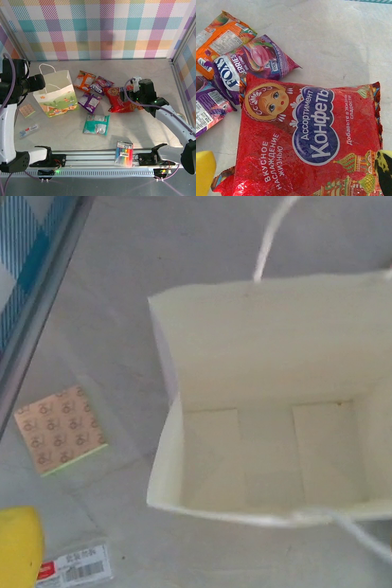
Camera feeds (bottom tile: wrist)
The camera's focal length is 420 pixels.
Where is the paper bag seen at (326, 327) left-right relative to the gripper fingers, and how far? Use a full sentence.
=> Taken left-right from the claw, the paper bag seen at (326, 327) is located 7.8 centimetres right.
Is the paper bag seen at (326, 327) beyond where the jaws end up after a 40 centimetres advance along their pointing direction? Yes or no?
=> No.
